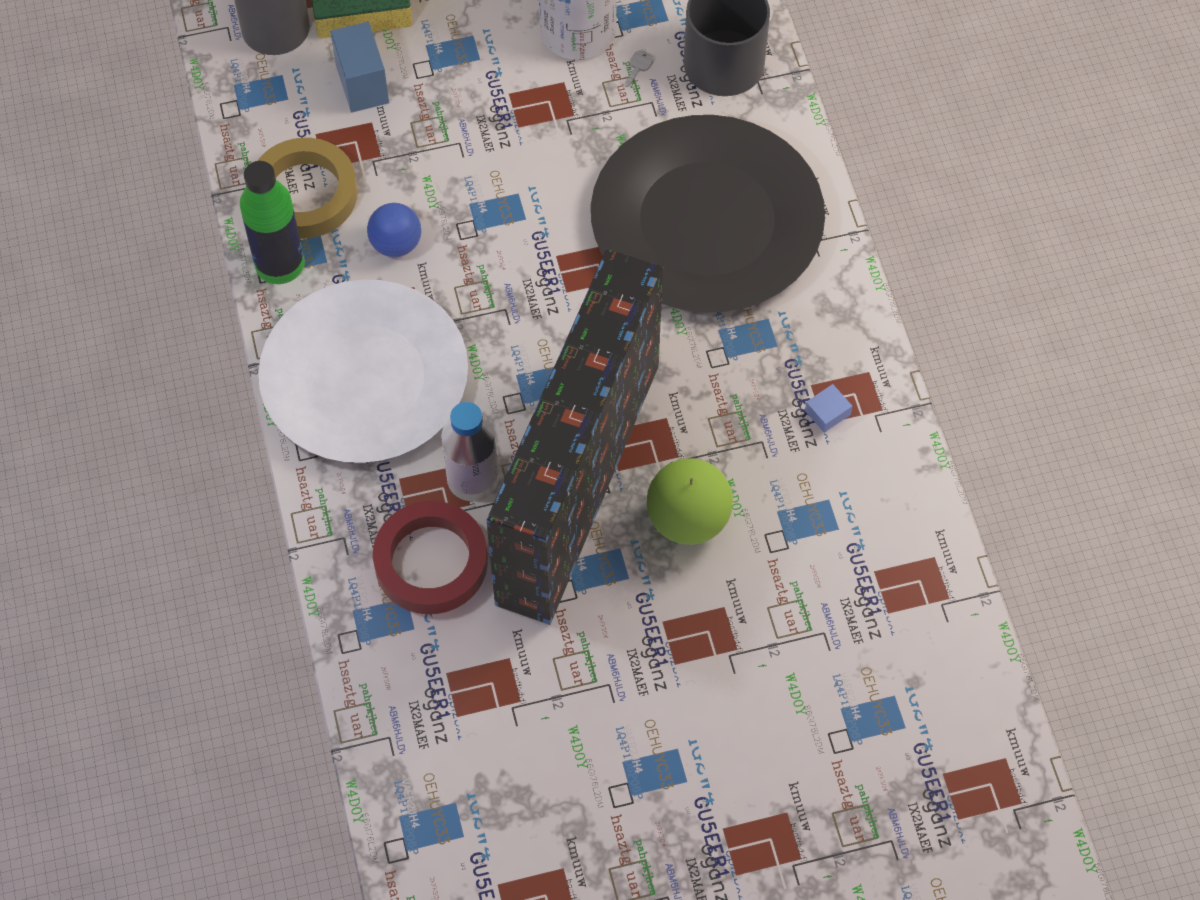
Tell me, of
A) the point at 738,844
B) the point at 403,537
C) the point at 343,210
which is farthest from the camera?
the point at 343,210

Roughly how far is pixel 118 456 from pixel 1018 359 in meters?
1.201

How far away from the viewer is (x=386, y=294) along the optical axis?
7.796 feet

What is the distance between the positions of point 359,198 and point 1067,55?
4.347ft

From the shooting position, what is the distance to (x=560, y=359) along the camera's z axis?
2.137m

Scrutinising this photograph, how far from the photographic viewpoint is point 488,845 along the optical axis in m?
2.128

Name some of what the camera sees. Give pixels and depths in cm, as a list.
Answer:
- key (639, 64): 252.3 cm

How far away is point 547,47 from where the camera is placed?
99.59 inches

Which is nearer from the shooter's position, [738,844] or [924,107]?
[738,844]

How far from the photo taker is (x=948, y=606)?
223.6 centimetres

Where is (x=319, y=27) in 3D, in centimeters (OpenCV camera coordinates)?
(-30.4, -45.8, 252.3)

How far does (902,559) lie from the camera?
2.258 m

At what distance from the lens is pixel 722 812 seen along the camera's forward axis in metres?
2.142

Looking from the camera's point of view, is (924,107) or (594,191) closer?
(594,191)

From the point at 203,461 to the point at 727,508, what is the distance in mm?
1046

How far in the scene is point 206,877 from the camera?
9.165ft

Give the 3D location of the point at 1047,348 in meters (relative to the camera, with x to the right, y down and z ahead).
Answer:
(0.601, -0.136, 3.126)

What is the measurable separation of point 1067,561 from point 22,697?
1.331 m
